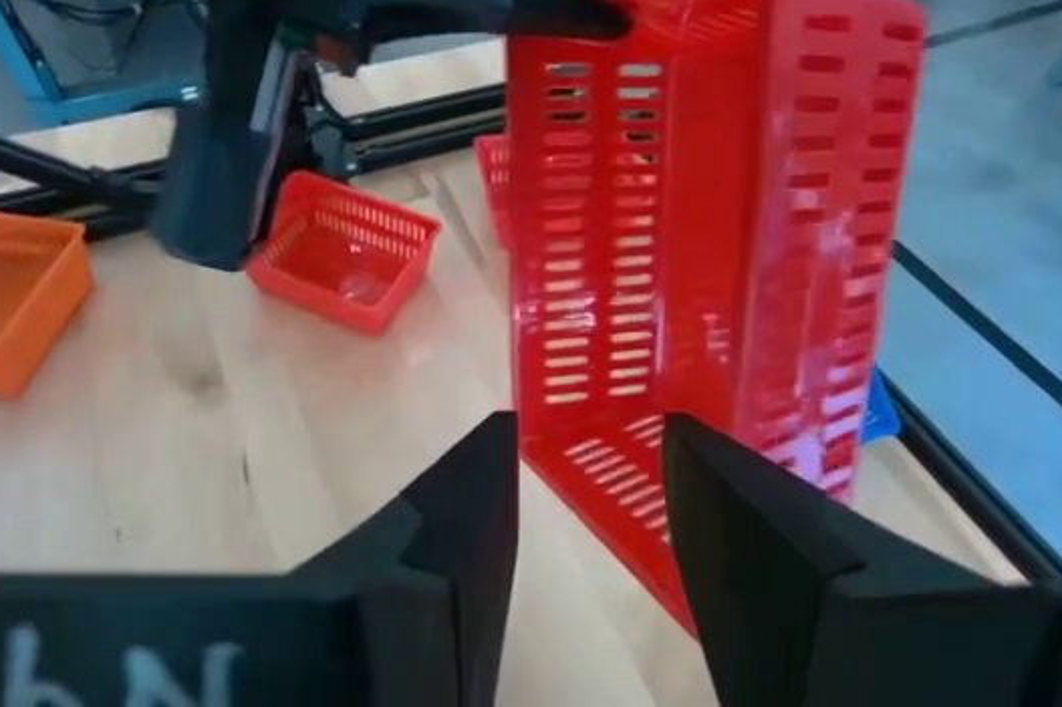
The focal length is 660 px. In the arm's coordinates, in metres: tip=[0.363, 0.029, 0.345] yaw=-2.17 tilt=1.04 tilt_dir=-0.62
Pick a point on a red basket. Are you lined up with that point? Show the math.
Red basket: at (764, 152)
Going straight down, the gripper lands: below the image
Offset right in the image ~ 0.045 m
Offset up in the image ~ 0.073 m
Image right, in the arm's axes = (cos(yaw), sin(yaw)) = (cos(-2.17), sin(-2.17)) = (-0.564, -0.826)
Image up, in the arm's axes = (-sin(yaw), cos(yaw)) = (0.826, -0.564)
Move = offset right * image right + offset up * image up = 0.045 * (-0.564, -0.826) + 0.073 * (0.826, -0.564) = (0.035, -0.078) m
Goal = tip + move = (0.363, 0.029) + (0.035, -0.078) = (0.398, -0.049) m
Length of the move = sqrt(0.035**2 + (-0.078)**2) = 0.085 m
Lined up (within 0.02 m)? 0.085 >= 0.02, so no
